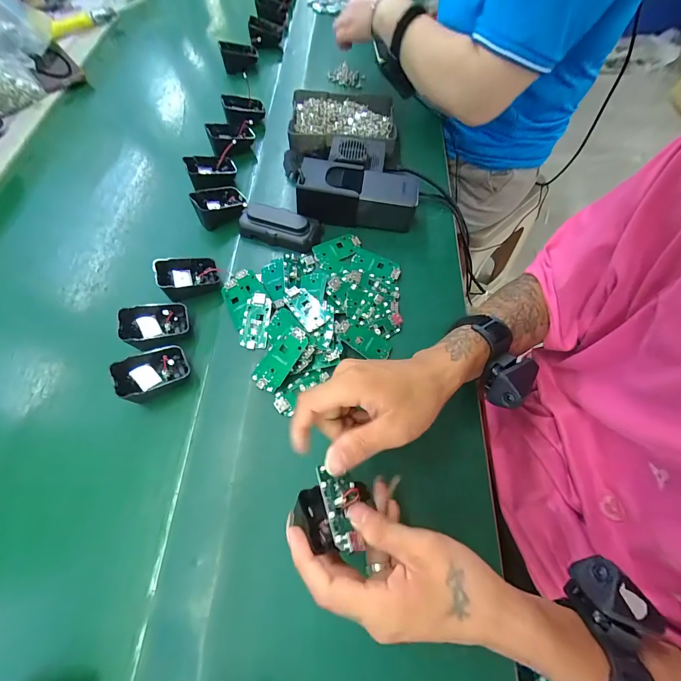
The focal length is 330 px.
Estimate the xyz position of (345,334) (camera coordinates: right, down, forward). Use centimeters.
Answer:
(0.6, -0.6, 36.8)

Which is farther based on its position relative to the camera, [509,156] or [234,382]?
[509,156]

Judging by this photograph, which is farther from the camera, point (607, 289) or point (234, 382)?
point (234, 382)

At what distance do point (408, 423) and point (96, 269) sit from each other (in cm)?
45.0

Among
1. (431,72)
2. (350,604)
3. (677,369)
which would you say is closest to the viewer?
(350,604)

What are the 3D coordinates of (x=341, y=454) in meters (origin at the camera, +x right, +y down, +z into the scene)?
(0.001, 0.080, 0.232)

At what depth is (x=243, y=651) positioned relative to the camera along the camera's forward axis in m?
0.261

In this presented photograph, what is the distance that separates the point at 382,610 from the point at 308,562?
0.051m

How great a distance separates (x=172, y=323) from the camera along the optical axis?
0.387 metres

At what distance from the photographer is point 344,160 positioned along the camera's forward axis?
17.32 inches

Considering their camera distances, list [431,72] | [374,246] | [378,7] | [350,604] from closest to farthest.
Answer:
1. [350,604]
2. [374,246]
3. [378,7]
4. [431,72]

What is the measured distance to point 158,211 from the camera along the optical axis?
0.495 m

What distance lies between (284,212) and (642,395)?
425 mm

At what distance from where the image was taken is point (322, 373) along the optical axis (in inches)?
14.27

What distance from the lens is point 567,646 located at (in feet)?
0.674

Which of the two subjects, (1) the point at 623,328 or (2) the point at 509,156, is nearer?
(1) the point at 623,328

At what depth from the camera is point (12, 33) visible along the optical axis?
1.774 ft

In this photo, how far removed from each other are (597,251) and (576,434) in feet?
0.679

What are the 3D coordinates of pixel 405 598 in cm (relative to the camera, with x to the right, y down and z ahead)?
(4.0, 15.6, 20.1)

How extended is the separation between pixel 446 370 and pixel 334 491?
0.132 m

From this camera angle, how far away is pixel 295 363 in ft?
1.154

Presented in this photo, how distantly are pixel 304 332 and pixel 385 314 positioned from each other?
0.337 ft

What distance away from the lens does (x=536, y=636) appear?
0.203m
